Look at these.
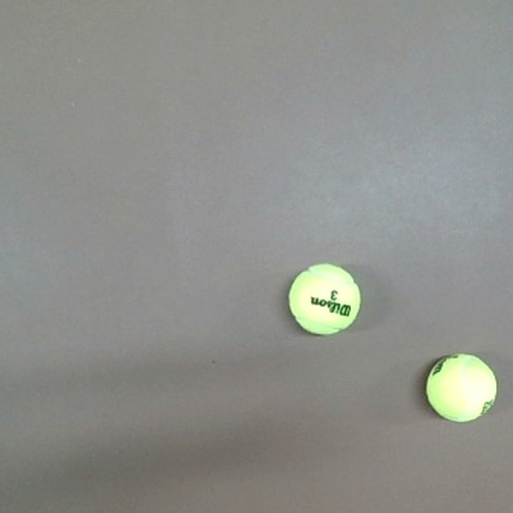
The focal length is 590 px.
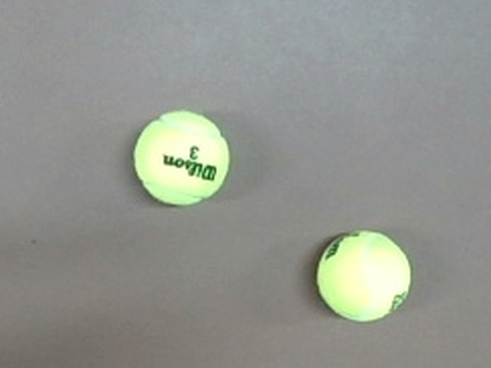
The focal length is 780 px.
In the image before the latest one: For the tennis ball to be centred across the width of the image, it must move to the left.
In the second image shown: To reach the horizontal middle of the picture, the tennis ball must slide left.
